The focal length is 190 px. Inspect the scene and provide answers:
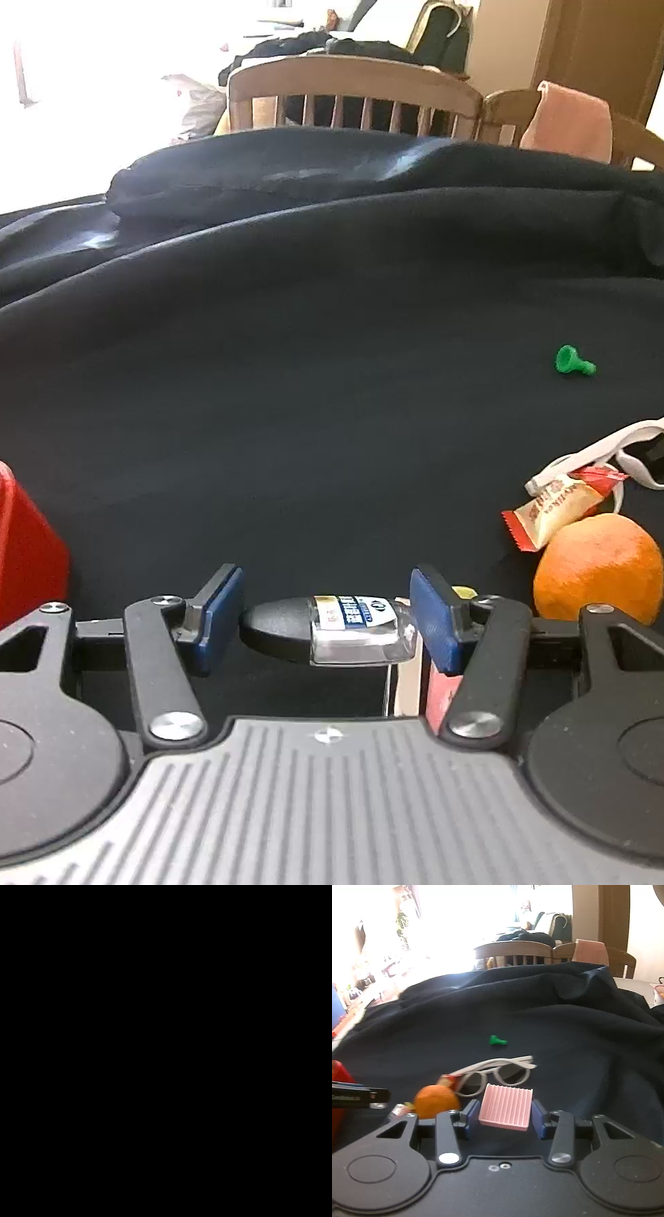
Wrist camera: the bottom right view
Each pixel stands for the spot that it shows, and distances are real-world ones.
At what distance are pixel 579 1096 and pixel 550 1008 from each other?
0.18 m

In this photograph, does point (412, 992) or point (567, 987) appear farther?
point (412, 992)

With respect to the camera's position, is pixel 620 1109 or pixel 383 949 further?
pixel 383 949

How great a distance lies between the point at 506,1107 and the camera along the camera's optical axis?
126 mm

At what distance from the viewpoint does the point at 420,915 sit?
3386 millimetres

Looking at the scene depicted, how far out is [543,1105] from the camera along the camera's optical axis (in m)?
0.22

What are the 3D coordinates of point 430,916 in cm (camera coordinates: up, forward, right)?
(319.1, 345.1, -162.9)

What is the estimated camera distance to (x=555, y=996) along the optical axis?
358 millimetres

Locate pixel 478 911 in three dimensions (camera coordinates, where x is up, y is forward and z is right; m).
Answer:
(3.263, 3.532, -0.487)

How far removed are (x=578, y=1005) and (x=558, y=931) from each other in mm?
1761

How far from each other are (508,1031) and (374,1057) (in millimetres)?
287

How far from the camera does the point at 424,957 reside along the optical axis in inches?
159.75

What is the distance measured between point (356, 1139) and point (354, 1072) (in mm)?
167

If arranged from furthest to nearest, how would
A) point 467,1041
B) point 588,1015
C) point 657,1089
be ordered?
point 467,1041, point 588,1015, point 657,1089

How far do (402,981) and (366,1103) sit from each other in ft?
12.72

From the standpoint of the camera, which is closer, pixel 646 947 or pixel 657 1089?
pixel 657 1089

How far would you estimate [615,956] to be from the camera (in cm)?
73.4

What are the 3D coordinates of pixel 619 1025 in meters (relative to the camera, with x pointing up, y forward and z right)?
(0.041, 0.253, 0.189)

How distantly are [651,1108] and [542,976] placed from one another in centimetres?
30.6

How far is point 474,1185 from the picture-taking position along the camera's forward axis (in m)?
0.04

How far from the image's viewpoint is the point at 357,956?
2.21m

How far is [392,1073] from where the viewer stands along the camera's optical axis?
302mm

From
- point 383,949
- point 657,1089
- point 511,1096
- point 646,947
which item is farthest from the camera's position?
point 383,949
